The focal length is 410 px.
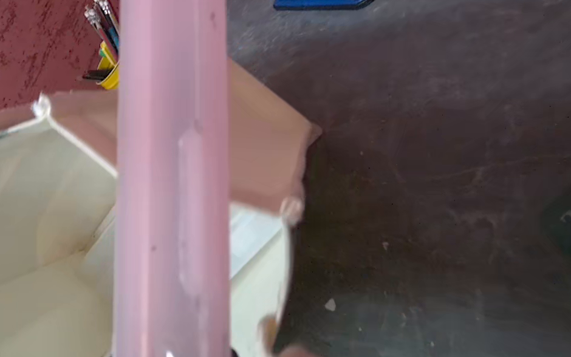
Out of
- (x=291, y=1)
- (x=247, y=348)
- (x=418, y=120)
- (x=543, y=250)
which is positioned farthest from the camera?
(x=291, y=1)

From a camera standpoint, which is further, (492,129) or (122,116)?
(492,129)

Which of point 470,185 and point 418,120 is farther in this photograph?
point 418,120

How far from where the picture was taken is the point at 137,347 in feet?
0.210

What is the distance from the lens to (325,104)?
1.421 ft

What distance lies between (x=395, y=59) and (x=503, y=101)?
9.9cm

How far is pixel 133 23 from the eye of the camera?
0.226 ft

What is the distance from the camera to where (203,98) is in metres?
0.070

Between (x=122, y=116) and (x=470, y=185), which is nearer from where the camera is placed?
(x=122, y=116)

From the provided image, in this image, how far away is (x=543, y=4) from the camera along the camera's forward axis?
1.119ft

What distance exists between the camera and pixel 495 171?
0.316 m

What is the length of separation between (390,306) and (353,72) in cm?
20.7

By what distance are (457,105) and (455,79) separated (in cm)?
2.2

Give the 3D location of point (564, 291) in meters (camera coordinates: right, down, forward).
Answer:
(0.139, 0.054, 0.273)

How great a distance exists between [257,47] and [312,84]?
132 millimetres

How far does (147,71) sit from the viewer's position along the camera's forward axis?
68mm

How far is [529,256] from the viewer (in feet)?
0.944

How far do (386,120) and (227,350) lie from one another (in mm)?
334

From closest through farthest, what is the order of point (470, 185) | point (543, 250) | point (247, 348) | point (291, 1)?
point (247, 348)
point (543, 250)
point (470, 185)
point (291, 1)

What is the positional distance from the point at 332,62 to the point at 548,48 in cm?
17.5

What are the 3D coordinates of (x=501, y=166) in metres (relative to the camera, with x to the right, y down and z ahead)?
(0.131, -0.009, 0.315)

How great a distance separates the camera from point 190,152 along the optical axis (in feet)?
0.224

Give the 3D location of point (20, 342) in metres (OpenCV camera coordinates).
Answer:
(-0.220, 0.130, 0.306)
